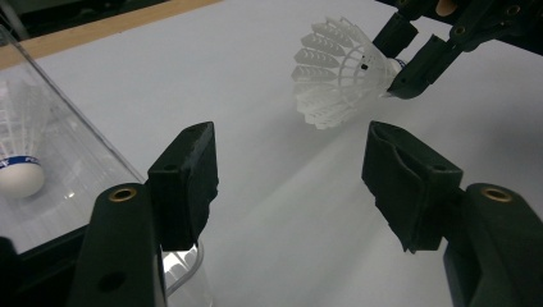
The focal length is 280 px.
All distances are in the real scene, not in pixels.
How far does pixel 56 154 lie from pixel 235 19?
12.22 inches

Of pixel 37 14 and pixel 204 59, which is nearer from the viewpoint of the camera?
pixel 204 59

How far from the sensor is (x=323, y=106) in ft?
0.599

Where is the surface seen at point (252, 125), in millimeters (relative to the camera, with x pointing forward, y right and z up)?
(267, -18, 27)

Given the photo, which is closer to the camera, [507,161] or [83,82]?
[507,161]

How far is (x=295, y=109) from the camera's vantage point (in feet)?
0.947

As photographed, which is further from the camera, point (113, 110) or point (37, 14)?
point (37, 14)

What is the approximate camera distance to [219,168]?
23.1 cm

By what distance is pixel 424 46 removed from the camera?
0.161 m

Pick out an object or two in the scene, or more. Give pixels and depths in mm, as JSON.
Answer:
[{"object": "shuttlecock", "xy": [333, 77], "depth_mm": 180}, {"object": "tray wall", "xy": [63, 147], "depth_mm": 231}]

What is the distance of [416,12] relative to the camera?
18.2 cm

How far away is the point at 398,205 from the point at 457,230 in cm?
1.7

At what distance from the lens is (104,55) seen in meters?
0.332

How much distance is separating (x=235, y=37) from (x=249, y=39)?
20 mm

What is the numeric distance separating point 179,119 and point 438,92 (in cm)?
29.7

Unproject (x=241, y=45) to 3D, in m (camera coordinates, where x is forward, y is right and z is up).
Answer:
(0.371, -0.040, 0.145)

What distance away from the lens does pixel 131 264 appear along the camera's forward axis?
2.07 inches

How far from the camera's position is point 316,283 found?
0.175 metres
